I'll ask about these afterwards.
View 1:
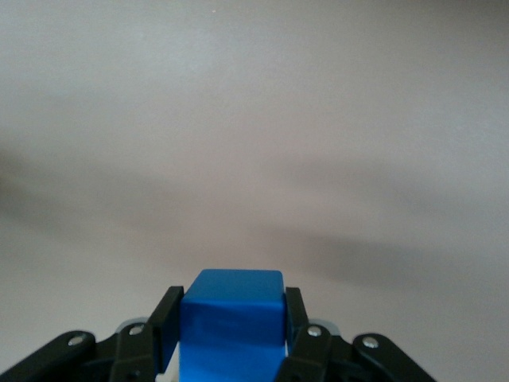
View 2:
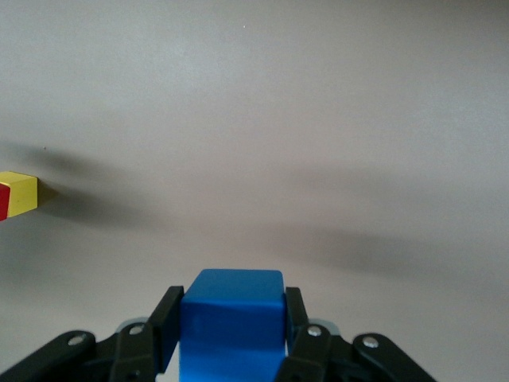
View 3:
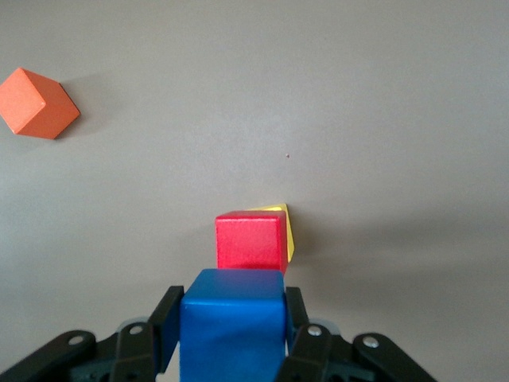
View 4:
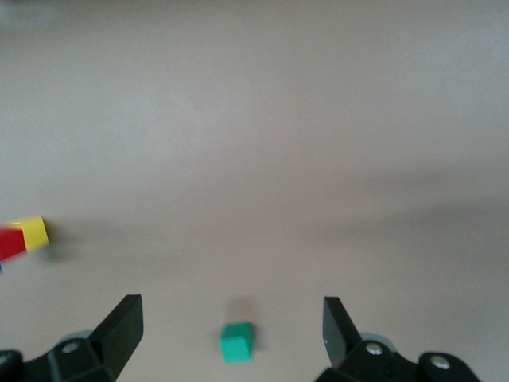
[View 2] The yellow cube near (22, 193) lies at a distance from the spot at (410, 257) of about 0.56 m.
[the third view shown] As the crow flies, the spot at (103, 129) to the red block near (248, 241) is 0.25 m.
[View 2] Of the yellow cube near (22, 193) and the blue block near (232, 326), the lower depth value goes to the blue block.
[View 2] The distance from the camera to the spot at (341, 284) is 0.45 m.
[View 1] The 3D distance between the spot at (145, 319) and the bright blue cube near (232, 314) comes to 0.04 m.
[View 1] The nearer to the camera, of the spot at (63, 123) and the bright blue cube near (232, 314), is the bright blue cube near (232, 314).
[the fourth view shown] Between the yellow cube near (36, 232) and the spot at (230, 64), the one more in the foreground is the spot at (230, 64).
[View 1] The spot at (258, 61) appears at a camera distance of 0.33 m.
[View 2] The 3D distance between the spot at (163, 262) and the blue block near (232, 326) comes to 0.36 m.
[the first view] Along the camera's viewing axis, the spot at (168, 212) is 0.38 m out.
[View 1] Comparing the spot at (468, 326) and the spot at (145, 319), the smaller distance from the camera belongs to the spot at (145, 319).
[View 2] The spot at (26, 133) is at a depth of 0.44 m.
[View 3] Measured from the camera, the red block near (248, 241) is 0.21 m away.
